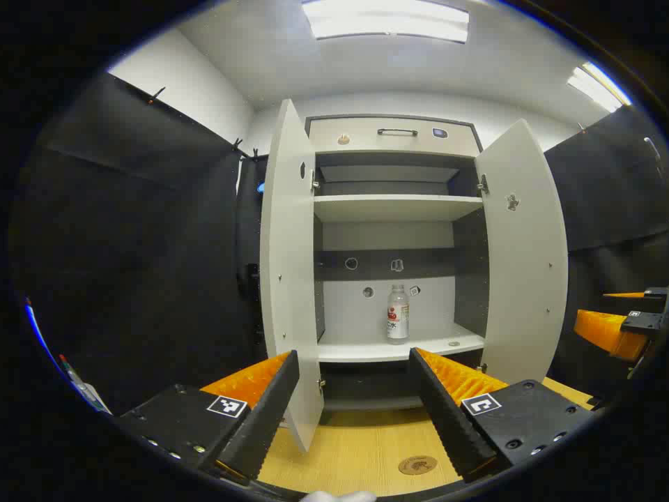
| depth at the spot at column 525, row 201 | 0.313 m |
| deeper of the spot at column 512, row 272 and the spot at column 320, row 261 | the spot at column 320, row 261 |
| depth at the spot at column 189, row 280 | 0.798 m |
| the spot at column 501, row 217 range from camera | 0.411 m |
| camera-to-spot at column 347, row 167 distance | 0.634 m |
| depth at the spot at column 216, row 160 | 0.913 m |
